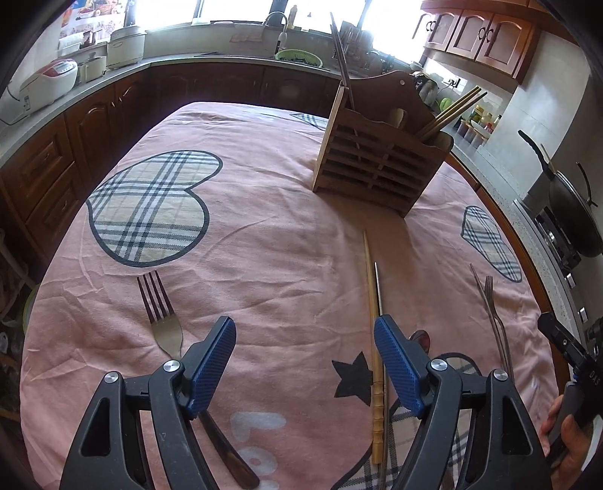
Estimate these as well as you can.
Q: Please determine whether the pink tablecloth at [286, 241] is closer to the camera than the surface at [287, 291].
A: no
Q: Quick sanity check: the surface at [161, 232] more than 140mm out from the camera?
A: yes
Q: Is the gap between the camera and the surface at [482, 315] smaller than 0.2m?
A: no
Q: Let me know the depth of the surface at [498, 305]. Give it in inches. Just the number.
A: 11.2
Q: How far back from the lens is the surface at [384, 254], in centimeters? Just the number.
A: 28.1
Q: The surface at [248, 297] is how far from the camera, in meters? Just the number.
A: 0.203
